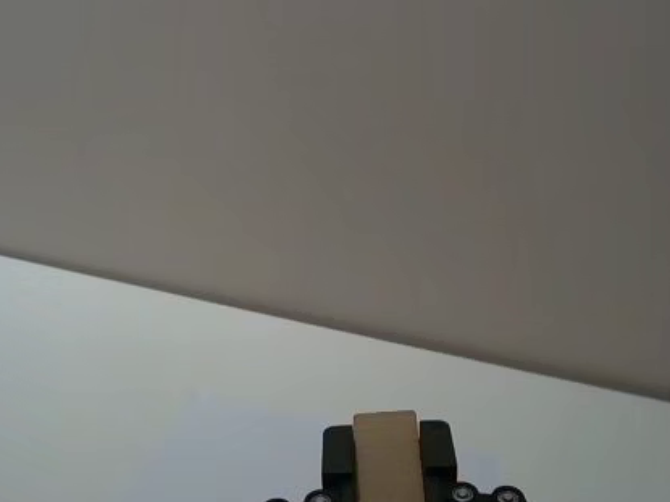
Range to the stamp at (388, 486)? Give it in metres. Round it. It's about 0.15 m away.
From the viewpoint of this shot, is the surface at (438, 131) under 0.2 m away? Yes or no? No
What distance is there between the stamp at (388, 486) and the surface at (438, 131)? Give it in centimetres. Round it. roughly 28 cm
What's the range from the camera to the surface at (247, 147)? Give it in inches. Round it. I'd say 18 in.
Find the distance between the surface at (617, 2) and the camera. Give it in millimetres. Depth: 324 mm.
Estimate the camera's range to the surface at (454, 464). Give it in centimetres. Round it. About 15 cm from the camera.
